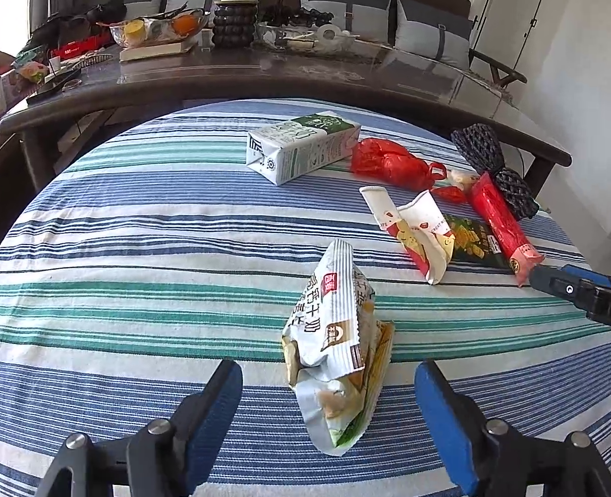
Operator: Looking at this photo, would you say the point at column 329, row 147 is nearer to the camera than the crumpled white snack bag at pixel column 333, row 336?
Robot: no
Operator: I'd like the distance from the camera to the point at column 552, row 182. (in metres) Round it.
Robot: Somewhere near 1.72m.
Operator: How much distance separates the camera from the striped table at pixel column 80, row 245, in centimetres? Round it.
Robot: Roughly 19cm.
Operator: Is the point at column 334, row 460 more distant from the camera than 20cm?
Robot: no
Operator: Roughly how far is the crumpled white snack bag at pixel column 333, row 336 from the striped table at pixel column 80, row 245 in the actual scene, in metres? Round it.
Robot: My estimate is 0.20m.
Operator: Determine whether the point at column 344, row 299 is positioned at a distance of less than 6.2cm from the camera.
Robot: no
